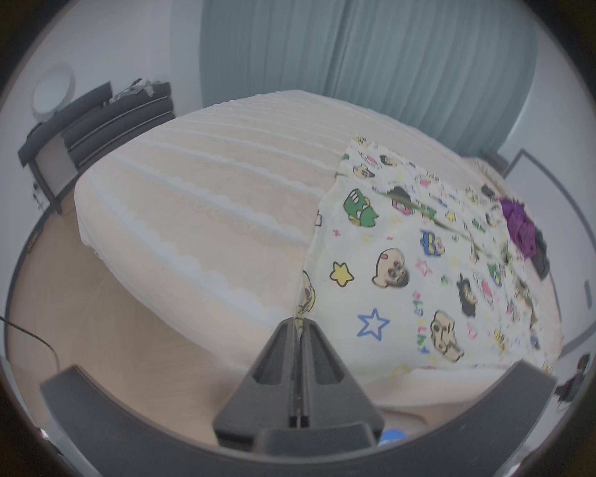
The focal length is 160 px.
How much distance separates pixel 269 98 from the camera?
24.81 inches

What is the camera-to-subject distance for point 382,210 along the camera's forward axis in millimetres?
183

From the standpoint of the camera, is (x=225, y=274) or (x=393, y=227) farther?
(x=393, y=227)

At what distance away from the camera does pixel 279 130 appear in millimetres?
331

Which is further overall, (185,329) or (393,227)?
(393,227)

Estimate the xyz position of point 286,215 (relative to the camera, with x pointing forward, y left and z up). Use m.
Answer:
(0.171, 0.012, 0.025)

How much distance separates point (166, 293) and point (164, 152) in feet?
0.926

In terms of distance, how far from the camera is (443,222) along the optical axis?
198 mm

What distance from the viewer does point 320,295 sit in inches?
4.59

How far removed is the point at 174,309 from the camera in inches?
4.22

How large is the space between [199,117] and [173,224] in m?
0.462

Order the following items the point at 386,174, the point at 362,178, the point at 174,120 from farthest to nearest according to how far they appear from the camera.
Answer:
the point at 174,120 → the point at 386,174 → the point at 362,178

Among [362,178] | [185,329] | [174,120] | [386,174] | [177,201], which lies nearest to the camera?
[185,329]

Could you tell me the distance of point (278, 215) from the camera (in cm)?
16.9

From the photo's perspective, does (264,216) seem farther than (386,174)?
No

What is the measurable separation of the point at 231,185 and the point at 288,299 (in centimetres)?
15.3

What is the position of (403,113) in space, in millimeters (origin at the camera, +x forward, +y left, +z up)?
(1002, -912, 1069)

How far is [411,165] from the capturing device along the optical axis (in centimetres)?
33.3

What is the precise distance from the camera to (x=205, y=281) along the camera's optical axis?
12.0 cm

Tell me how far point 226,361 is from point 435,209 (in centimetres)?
34.1

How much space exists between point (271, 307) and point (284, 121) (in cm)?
45.2

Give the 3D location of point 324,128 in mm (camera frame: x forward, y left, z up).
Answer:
(386, -75, 299)

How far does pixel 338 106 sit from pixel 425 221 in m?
0.835
